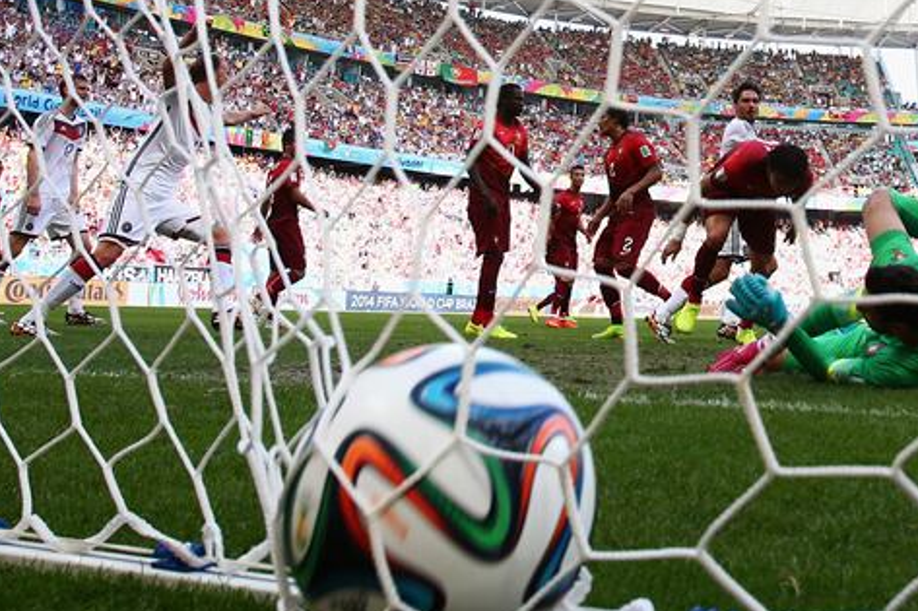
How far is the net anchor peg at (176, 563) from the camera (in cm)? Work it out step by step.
Endpoints: (150, 566), (212, 565)
Actual size: about 11.8 cm
Size in the image = sqrt((212 - 150)^2 + (566 - 565)^2) = 62 px
Focal length: about 1060 px
Depth = focal length * actual size / size in the image = 1060 * 11.8 / 62 = 201.7 cm
